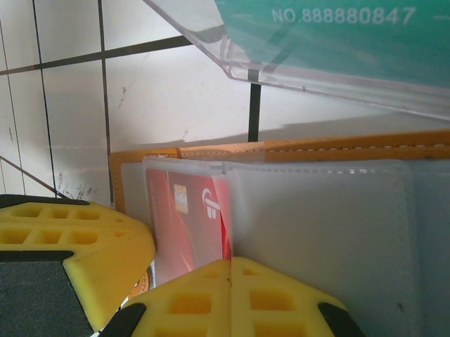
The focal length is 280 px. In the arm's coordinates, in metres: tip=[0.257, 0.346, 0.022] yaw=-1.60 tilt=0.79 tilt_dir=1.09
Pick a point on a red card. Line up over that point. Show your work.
Red card: at (191, 239)
Going straight down, the gripper lands at: (248, 263)
Gap right in the image ≈ -0.022 m
Gap up in the image ≈ 0.006 m
Image right, in the arm's axes = (cos(yaw), sin(yaw)) = (cos(-1.60), sin(-1.60)) = (-0.029, -1.000)
Image up, in the arm's axes = (-sin(yaw), cos(yaw)) = (1.000, -0.029)
Move = gap right * image right + gap up * image up = -0.022 * (-0.029, -1.000) + 0.006 * (1.000, -0.029) = (0.007, 0.022) m
New position = tip + move = (0.257, 0.346) + (0.007, 0.022) = (0.264, 0.368) m
Distance to move = sqrt(0.007^2 + 0.022^2) = 0.023 m
Lined up already (within 0.02 m)? 0.023 >= 0.02, so no
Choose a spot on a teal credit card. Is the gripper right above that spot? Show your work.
Teal credit card: at (389, 40)
Going straight down, the gripper lands at: (248, 263)
Gap right in the image ≈ 0.045 m
Gap up in the image ≈ 0.062 m
Image right, in the arm's axes = (cos(yaw), sin(yaw)) = (cos(-1.60), sin(-1.60)) = (-0.029, -1.000)
Image up, in the arm's axes = (-sin(yaw), cos(yaw)) = (1.000, -0.029)
Move = gap right * image right + gap up * image up = 0.045 * (-0.029, -1.000) + 0.062 * (1.000, -0.029) = (0.061, -0.047) m
New position = tip + move = (0.257, 0.346) + (0.061, -0.047) = (0.318, 0.299) m
Distance to move = sqrt(0.061^2 + (-0.047)^2) = 0.077 m
Lined up (within 0.02 m)? 0.077 >= 0.02, so no
